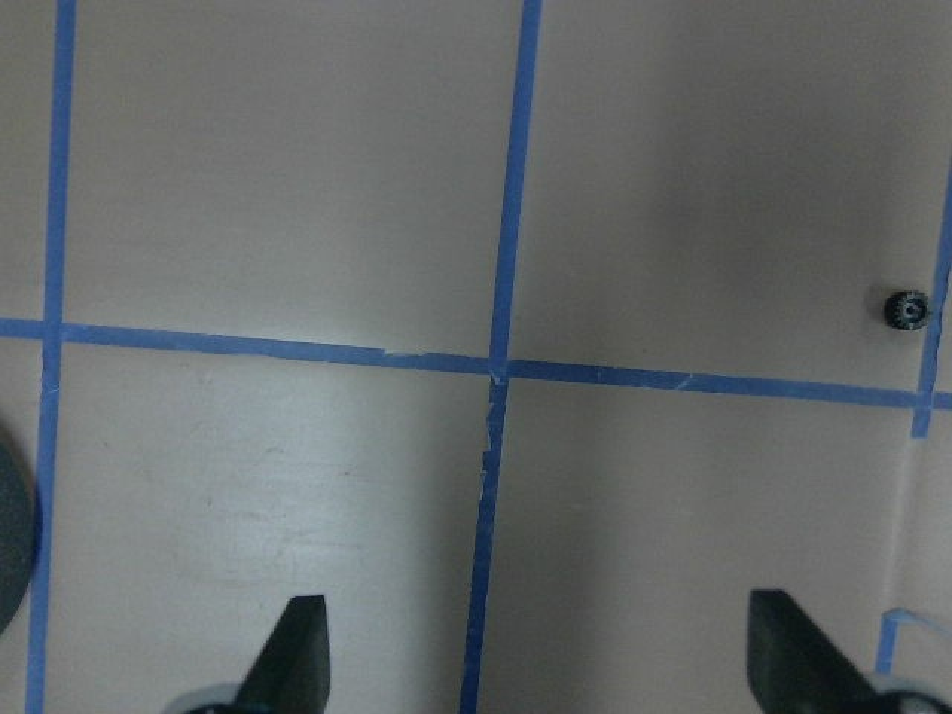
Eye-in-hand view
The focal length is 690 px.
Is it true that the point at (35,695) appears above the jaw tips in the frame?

no

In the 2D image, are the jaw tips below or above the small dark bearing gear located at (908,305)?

below

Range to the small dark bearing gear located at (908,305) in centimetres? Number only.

37.8

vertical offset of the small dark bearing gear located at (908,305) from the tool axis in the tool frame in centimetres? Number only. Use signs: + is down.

-6.2

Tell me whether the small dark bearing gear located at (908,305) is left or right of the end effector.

right

